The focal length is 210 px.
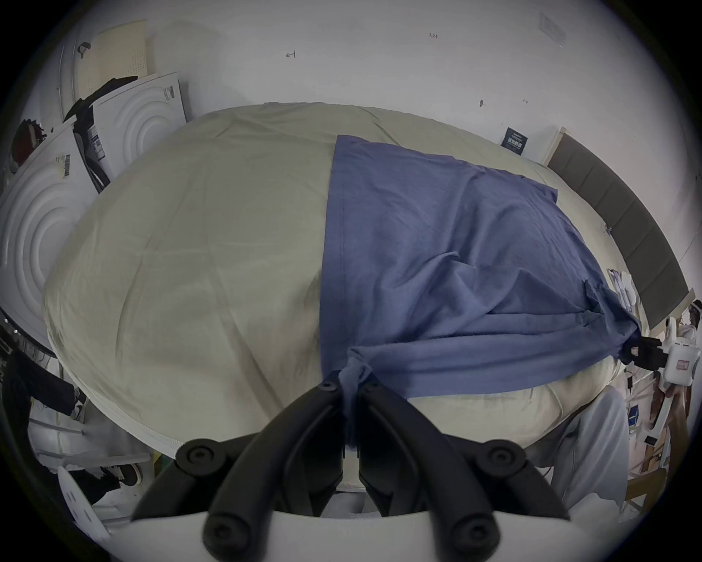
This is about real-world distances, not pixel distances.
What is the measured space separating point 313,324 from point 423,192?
24.6 cm

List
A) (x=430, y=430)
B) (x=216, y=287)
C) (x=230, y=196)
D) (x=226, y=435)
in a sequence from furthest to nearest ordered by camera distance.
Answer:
(x=230, y=196) > (x=216, y=287) > (x=226, y=435) > (x=430, y=430)

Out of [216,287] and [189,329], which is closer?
[189,329]

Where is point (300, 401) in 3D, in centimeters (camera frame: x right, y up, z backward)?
(-2.1, -5.0, -7.6)

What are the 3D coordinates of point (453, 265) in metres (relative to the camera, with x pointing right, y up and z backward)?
(0.098, 0.016, -0.184)

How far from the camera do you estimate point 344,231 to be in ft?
0.70

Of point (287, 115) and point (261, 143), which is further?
point (287, 115)

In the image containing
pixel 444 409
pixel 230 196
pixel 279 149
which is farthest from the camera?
pixel 279 149

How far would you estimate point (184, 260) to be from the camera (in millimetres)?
177

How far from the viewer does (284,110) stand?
0.54 m

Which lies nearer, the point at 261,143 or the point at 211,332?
the point at 211,332

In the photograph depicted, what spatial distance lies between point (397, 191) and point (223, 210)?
0.770ft

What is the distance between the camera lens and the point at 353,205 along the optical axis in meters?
0.24

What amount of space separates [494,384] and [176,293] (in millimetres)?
302

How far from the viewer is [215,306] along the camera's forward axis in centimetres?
15.5

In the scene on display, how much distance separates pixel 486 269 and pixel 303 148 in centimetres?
36.0

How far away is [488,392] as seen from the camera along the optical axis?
0.13 m

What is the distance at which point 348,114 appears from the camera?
538mm

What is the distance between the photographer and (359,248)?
201 millimetres

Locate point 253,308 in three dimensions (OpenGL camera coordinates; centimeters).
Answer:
(-8.0, -2.2, -15.9)

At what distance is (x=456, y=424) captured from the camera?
0.12m

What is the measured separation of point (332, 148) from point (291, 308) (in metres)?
0.32

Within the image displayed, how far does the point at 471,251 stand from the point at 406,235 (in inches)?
3.16
